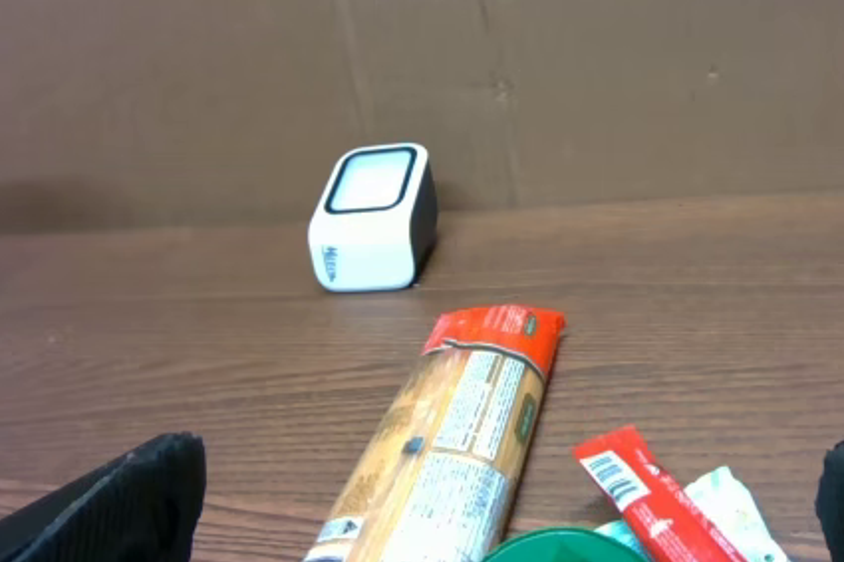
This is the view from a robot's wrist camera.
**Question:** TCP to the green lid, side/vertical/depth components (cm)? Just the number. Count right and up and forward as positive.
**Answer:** 1, -10, 6

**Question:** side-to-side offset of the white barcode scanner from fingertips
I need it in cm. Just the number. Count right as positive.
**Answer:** -12

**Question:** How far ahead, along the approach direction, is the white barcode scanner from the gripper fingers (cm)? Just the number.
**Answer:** 40

